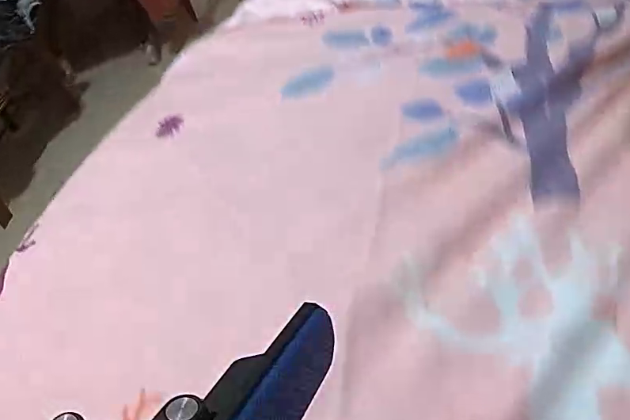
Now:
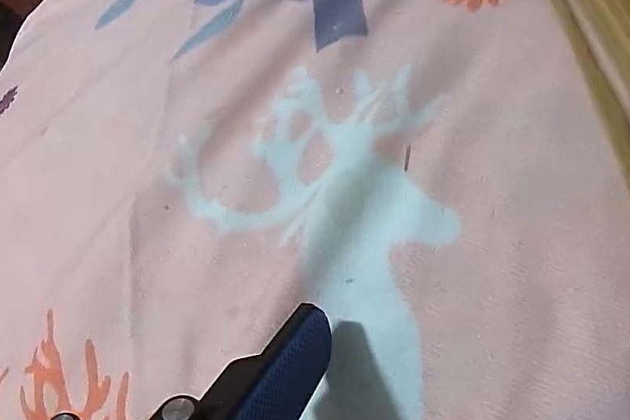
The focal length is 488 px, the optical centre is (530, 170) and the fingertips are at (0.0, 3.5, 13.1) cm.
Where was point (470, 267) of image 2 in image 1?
out of view
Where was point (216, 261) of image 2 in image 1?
[438, 370]
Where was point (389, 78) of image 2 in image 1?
[601, 250]
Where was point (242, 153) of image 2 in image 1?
[466, 280]
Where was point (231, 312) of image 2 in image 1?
[453, 416]
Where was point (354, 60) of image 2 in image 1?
[569, 222]
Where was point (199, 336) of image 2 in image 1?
out of view
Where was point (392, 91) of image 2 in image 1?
[606, 265]
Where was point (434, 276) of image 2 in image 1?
out of view
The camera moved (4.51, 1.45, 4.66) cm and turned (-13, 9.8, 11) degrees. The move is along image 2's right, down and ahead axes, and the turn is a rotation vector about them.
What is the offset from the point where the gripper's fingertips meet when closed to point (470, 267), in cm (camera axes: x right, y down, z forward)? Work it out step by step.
Same point in image 1: out of view, so can't triangulate
Depth ≈ 12.7 cm
Right of the camera = (x - centre x) × depth / focal length = (470 - 530) × 12.7 / 488 = -1.6 cm
Down from the camera = (y - centre y) × depth / focal length = (267 - 170) × 12.7 / 488 = 2.5 cm
Offset = (right, down, depth) - fingertips = (-1.6, 2.5, 12.7) - (0.0, 3.5, 13.1) = (-1.6, -1.0, -0.4) cm
Between the fingers? yes
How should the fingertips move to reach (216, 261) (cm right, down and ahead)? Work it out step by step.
Same point in image 1: (438, 370)
Lens distortion: too large to triangulate
Depth ≈ 12.4 cm
Right of the camera ≈ -9.5 cm
Down from the camera ≈ 2.8 cm
Offset = (right, down, depth) - fingertips = (-9.5, 2.8, 12.4) - (0.0, 3.5, 13.1) = (-9.5, -0.7, -0.7) cm
Between the fingers? no
